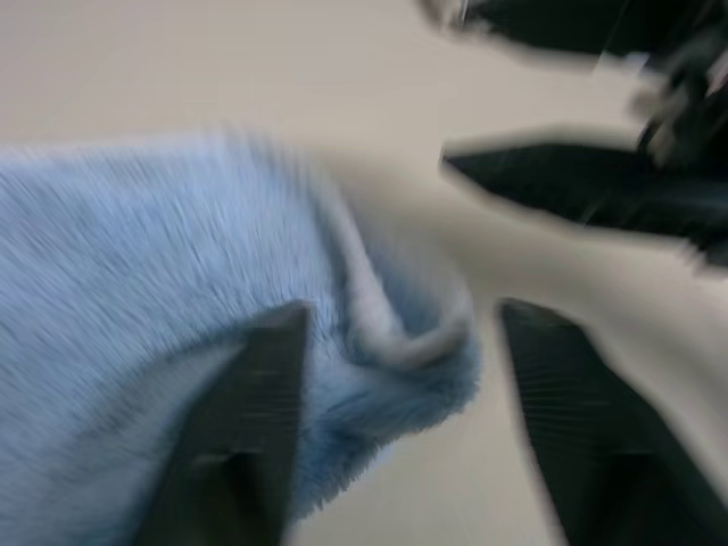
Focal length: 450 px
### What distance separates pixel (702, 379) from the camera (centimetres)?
22.0 centimetres.

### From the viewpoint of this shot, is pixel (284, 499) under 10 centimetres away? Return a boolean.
True

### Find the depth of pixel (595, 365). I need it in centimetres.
7.6 centimetres.

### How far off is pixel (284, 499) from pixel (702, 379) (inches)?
9.2 inches.

